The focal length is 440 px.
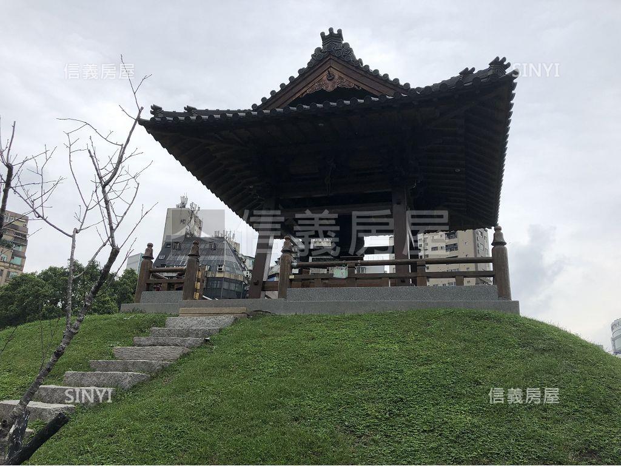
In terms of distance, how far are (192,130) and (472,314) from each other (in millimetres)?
7818

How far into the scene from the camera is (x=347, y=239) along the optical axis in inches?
577

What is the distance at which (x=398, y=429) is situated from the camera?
514 centimetres

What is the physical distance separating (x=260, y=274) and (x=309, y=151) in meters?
3.54

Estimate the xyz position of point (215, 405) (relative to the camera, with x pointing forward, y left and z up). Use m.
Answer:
(5.86, 1.25, -2.27)

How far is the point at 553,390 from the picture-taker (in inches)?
234

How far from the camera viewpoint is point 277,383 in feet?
20.8

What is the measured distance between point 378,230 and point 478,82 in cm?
573

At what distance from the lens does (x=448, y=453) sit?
15.6 feet

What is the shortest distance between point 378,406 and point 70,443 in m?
3.81

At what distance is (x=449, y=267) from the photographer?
6712 centimetres

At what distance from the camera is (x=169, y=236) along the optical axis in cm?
6262

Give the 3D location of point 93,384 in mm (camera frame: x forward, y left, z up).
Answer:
(7328, 3589, -2508)

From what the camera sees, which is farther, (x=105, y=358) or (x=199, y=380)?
(x=105, y=358)

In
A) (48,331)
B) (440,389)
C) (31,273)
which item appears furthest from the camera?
(31,273)

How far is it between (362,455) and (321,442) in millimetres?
477

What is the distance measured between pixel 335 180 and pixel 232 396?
771cm

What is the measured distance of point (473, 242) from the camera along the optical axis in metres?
63.5

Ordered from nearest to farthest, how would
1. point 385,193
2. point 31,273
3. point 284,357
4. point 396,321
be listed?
point 284,357
point 396,321
point 385,193
point 31,273

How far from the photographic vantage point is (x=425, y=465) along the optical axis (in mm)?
4574

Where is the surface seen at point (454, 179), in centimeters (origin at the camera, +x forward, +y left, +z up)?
(1316, -427, 159)

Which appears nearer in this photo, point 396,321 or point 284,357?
point 284,357
